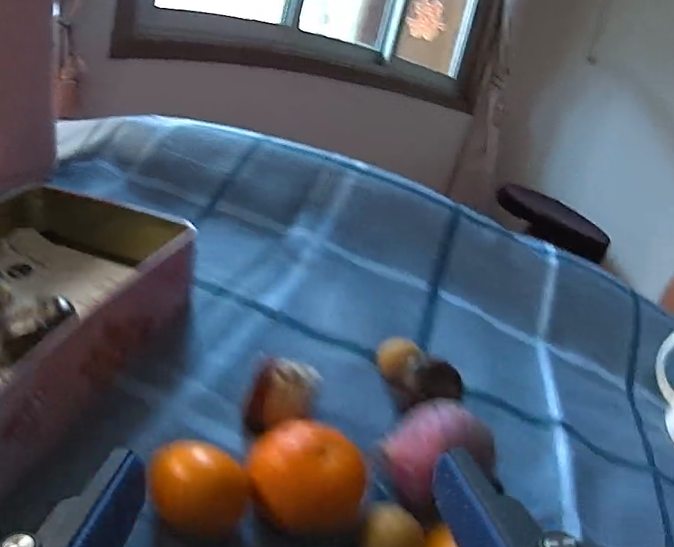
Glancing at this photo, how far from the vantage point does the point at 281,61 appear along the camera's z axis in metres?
1.366

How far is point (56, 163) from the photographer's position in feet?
1.350

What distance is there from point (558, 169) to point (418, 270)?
7.760 feet

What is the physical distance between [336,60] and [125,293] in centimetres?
157.1

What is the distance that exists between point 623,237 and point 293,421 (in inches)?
99.31

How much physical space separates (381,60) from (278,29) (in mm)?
575

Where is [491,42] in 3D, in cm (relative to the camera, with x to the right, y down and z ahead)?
(86.0, -127.9, 207.4)

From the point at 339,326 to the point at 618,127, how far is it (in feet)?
8.096

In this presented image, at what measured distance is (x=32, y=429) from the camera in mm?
136

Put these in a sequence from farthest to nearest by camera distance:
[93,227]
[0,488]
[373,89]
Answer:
1. [373,89]
2. [93,227]
3. [0,488]

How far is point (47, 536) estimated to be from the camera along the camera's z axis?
5.9 cm

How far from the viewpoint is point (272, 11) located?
4.455 ft

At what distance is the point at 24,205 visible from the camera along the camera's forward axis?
26.4cm

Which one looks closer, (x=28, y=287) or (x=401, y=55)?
(x=28, y=287)

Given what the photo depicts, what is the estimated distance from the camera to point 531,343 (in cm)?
34.3

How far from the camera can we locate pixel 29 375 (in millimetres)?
131

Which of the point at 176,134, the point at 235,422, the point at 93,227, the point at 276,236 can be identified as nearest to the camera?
the point at 235,422

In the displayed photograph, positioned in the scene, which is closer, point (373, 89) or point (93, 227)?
point (93, 227)

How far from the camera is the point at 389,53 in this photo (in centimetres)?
175.8

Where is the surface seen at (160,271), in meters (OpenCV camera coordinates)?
(-0.093, -0.003, 0.221)

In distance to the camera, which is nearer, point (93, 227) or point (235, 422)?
point (235, 422)

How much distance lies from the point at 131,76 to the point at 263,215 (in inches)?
38.01

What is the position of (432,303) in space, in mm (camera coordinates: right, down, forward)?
(76, 22, 344)
